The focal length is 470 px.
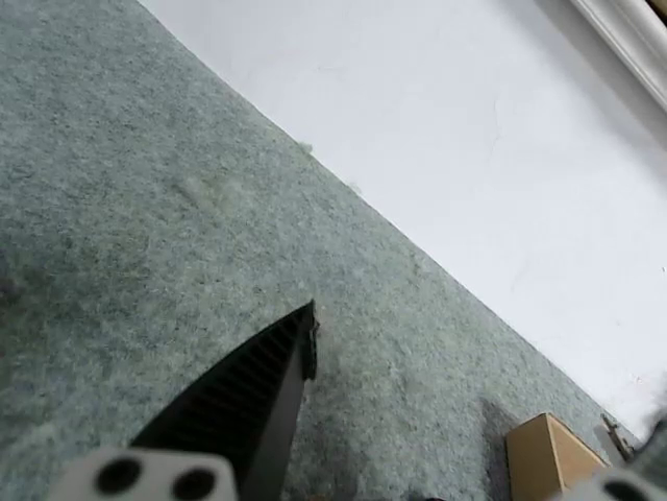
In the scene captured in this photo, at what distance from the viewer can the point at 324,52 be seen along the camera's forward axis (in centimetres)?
40.9

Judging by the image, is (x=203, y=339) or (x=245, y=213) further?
(x=245, y=213)

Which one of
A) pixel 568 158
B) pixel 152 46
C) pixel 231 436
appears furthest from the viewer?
pixel 568 158

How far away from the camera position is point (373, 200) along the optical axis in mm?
466

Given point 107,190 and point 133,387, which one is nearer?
point 133,387

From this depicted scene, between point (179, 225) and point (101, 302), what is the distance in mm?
73

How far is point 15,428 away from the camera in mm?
163

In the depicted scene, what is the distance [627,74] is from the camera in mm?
380

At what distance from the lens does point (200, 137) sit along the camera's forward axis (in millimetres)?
340

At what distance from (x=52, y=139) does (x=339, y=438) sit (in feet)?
0.729

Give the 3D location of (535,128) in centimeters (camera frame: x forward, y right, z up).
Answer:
(41.3, 17.9, 10.7)

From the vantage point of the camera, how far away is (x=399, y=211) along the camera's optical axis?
478 millimetres

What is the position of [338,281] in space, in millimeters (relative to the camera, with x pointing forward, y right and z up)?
(344, 5, -22)

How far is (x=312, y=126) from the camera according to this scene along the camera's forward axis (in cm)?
44.6

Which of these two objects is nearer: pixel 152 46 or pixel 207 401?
pixel 207 401

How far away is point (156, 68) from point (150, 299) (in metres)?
0.208

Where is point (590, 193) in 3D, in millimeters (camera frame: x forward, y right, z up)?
(435, 239, 54)

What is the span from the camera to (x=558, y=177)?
0.432 meters

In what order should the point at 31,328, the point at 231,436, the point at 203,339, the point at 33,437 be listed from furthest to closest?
the point at 203,339, the point at 31,328, the point at 33,437, the point at 231,436

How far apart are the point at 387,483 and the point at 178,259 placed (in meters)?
0.168

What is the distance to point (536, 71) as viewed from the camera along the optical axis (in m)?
0.389

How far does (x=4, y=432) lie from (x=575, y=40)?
1.432ft

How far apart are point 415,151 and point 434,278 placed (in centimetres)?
12.1
